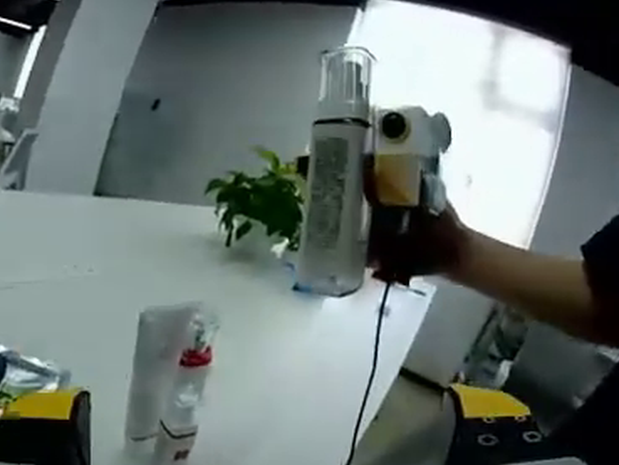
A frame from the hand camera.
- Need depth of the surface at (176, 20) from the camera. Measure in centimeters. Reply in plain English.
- From the lens, the surface at (176, 20) is about 327.4 centimeters away.
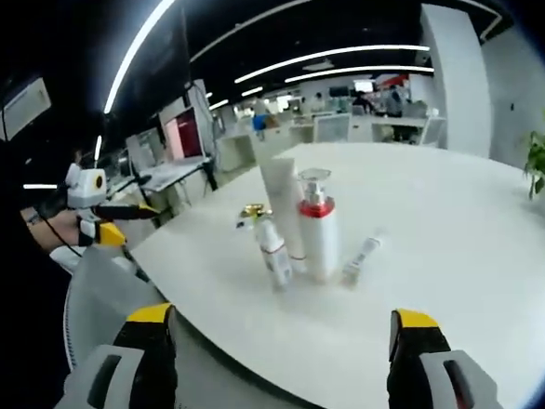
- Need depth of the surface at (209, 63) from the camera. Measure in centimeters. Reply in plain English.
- From the lens, the surface at (209, 63) is about 348.5 centimeters away.
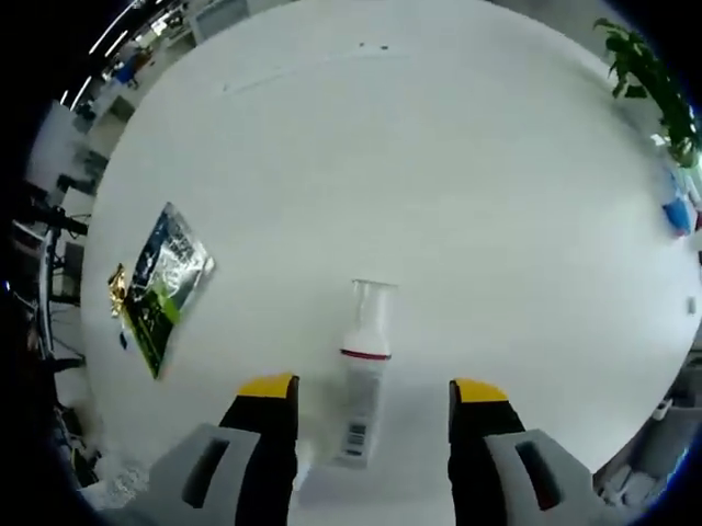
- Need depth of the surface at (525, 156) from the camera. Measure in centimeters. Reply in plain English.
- From the lens, the surface at (525, 156) is about 15.7 centimeters away.
